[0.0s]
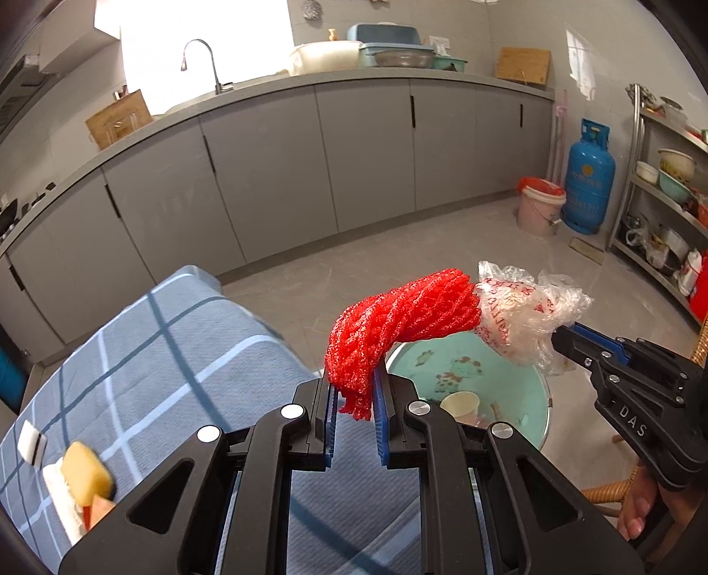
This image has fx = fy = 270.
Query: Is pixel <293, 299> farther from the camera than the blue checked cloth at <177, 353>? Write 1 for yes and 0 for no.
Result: 1
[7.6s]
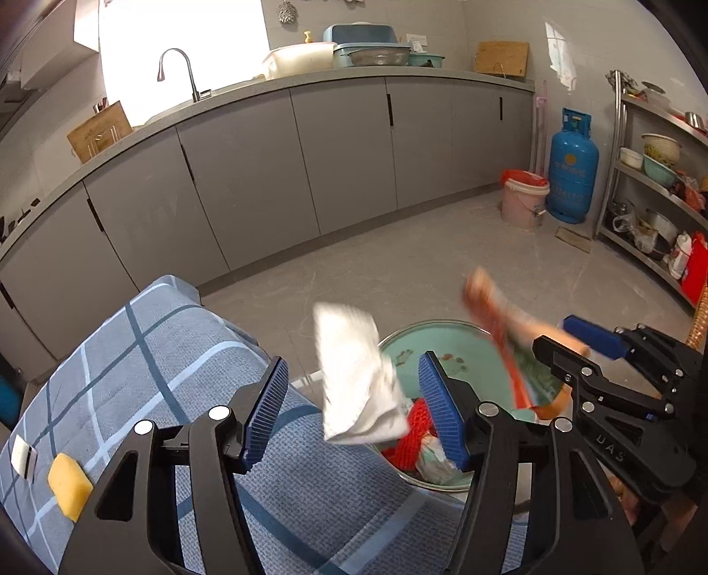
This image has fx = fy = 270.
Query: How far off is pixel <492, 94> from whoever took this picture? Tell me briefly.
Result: Close to 1.081 metres.
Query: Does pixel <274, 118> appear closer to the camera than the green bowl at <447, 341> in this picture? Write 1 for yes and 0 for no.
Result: 0
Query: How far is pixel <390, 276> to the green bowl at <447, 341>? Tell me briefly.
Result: Just about 0.694 metres.
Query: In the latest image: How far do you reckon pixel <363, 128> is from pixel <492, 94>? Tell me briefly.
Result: Looks like 0.869 metres.
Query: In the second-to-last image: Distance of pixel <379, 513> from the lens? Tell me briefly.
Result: Roughly 0.123 metres from the viewpoint.
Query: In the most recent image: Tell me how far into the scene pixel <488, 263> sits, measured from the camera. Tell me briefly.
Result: 1.029 metres.
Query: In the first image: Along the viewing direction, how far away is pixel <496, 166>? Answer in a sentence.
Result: I'd say 1.297 metres.
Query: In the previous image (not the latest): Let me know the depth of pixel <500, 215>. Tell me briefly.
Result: Approximately 1.347 metres.
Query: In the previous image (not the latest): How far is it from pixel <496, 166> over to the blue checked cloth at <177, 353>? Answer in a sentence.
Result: I'd say 1.663 metres.
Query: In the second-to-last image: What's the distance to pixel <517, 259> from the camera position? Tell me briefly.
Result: Somewhere near 1.048 metres.
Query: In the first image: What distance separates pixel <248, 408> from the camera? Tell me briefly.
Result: About 0.191 metres.
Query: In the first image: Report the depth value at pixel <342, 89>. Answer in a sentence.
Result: It's roughly 0.813 metres from the lens.
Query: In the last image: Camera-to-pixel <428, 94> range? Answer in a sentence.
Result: It's 0.975 metres away.
